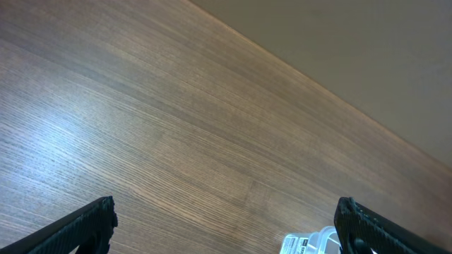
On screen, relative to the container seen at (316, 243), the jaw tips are higher.
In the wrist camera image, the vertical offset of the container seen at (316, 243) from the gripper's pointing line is 7.2 in down.
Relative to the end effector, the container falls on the right.
